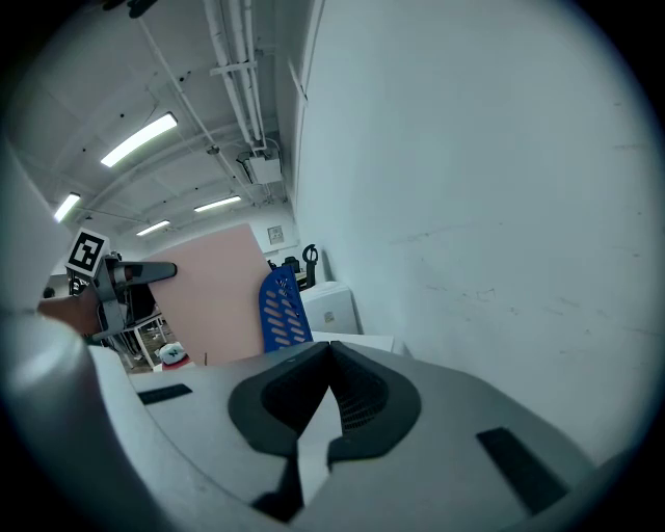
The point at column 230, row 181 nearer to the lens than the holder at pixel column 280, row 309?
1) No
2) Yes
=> 1
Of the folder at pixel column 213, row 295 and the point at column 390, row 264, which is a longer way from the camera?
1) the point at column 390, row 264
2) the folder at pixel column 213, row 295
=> 1
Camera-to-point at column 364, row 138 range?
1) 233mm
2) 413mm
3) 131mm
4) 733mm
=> 2
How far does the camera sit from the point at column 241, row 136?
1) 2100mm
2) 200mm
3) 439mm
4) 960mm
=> 1
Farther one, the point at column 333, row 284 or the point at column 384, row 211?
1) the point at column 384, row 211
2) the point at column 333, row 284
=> 2
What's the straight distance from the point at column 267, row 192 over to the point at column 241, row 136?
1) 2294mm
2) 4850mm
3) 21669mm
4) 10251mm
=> 1
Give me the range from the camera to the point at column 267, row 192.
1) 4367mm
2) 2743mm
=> 1
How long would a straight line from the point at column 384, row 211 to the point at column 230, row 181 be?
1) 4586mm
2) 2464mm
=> 1
